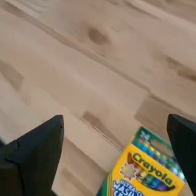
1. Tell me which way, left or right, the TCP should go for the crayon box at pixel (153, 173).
right
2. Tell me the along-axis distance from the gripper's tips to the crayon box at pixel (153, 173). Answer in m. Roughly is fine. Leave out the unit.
0.08
